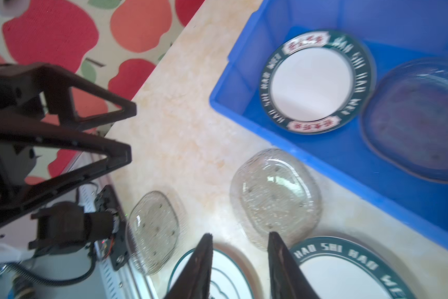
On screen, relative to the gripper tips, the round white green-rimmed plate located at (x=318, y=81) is higher.
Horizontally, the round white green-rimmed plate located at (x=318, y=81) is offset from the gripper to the right.
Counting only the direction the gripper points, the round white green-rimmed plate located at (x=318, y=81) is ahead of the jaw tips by 10 inches.
